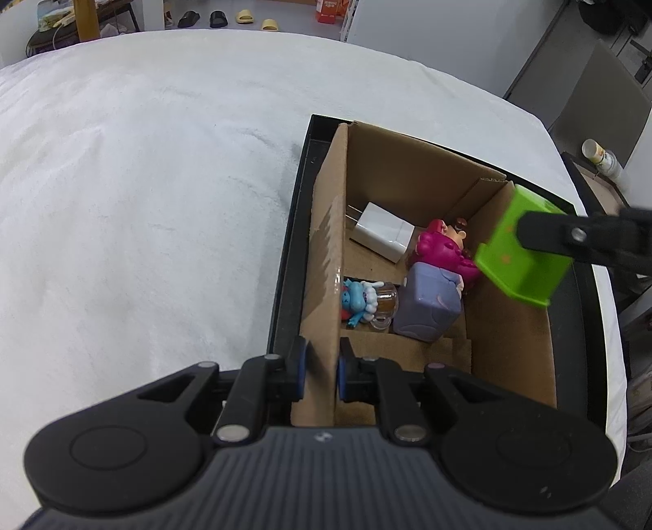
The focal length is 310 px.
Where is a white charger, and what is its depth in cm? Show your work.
Pixel: (383, 237)
Opposite edges: (358, 219), (408, 246)
Span in the image = sqrt((408 - 358)^2 + (246 - 219)^2) = 57 px
Actual span ≈ 4.7 cm
Depth = focal length * actual span / span in the image = 310 * 4.7 / 57 = 25.6 cm
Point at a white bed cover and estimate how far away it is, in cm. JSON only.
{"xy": [143, 204], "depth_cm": 25.3}
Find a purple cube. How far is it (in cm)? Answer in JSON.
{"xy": [428, 306], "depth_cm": 20.0}
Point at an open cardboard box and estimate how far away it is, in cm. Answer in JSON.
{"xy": [412, 184], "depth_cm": 23.9}
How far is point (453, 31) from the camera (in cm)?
106.0
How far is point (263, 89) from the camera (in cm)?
36.7
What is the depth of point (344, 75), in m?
0.423
